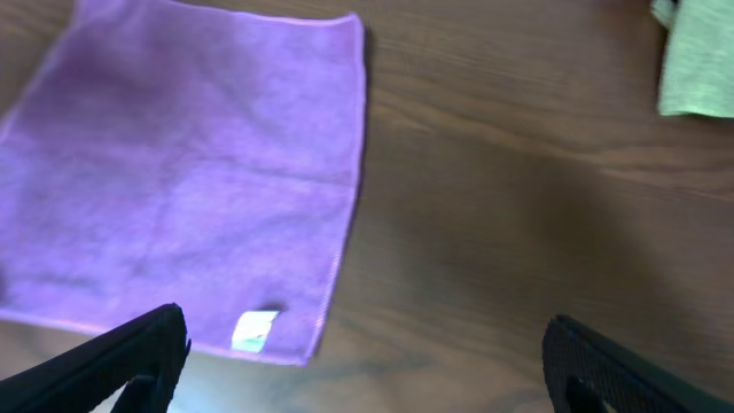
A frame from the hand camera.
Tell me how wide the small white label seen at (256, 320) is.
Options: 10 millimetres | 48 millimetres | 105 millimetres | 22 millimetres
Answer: 22 millimetres
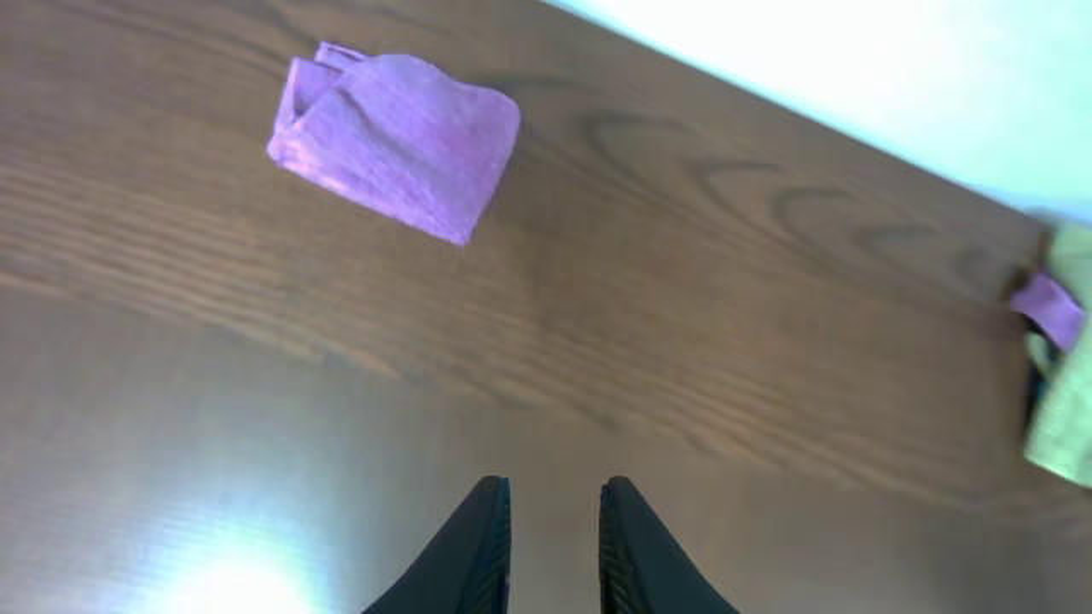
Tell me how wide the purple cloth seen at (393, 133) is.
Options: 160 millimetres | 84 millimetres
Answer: 160 millimetres
